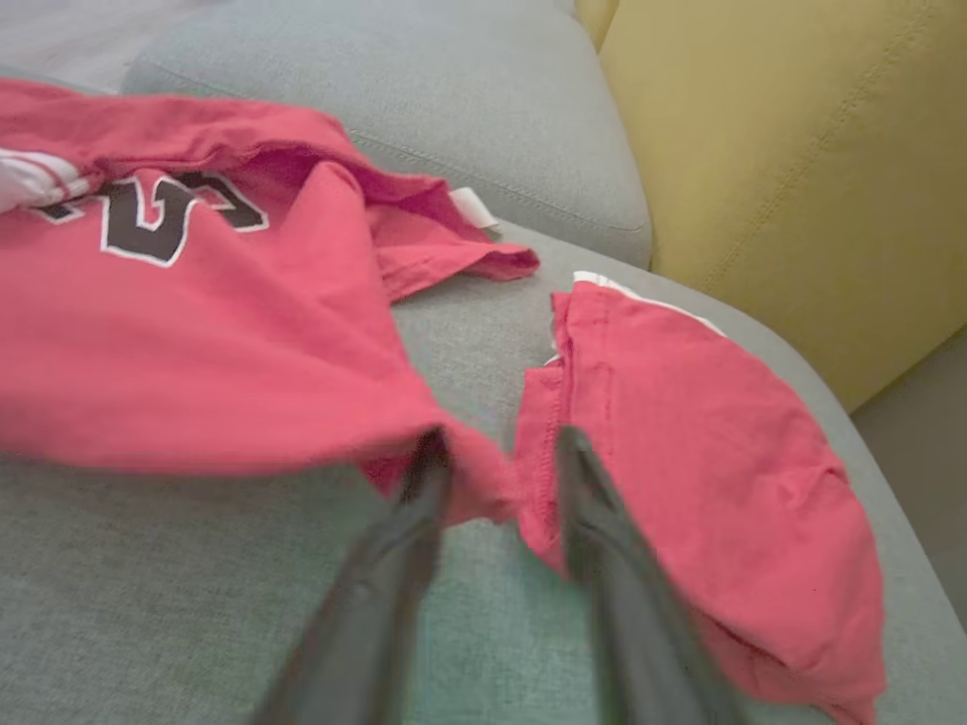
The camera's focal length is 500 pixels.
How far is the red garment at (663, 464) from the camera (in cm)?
19.2
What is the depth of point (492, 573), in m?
0.17
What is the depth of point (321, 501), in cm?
15.9
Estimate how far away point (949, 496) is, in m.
0.51
